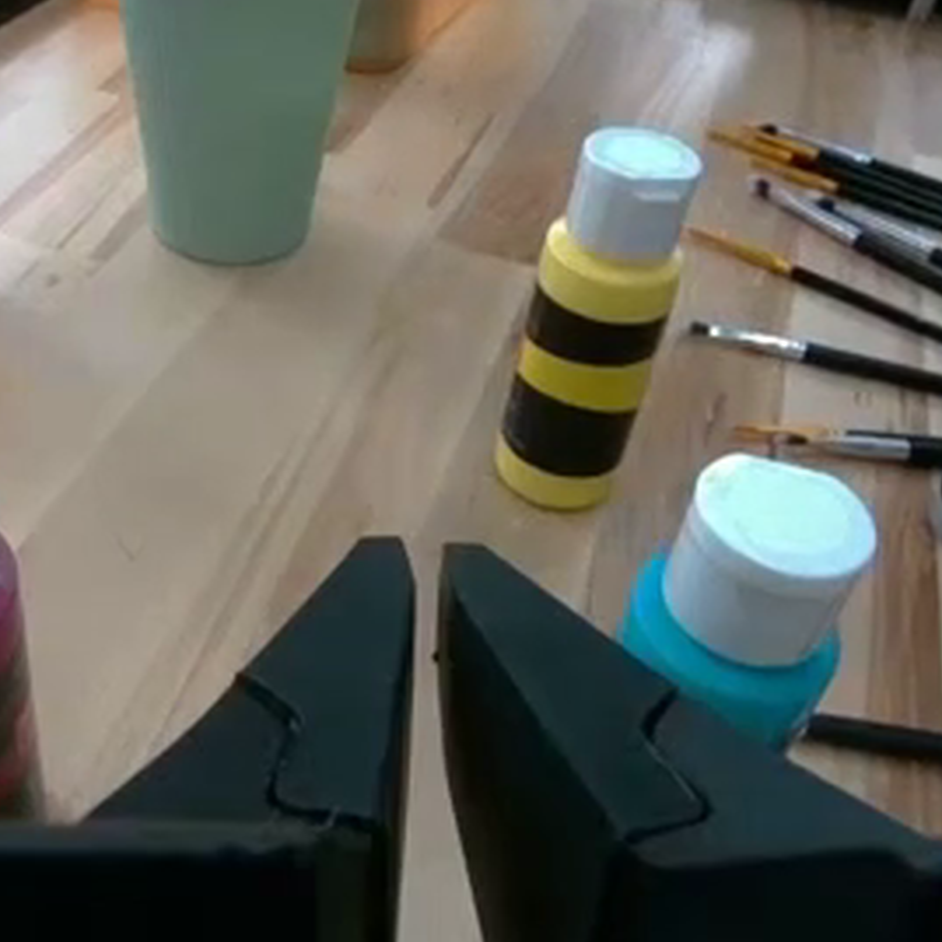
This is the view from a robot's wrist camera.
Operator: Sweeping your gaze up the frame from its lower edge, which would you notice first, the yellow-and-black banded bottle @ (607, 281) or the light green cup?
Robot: the yellow-and-black banded bottle
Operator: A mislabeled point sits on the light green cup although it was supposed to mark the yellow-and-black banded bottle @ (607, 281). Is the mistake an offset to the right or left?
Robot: left
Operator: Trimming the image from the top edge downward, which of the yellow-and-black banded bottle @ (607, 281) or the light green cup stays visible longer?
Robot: the yellow-and-black banded bottle
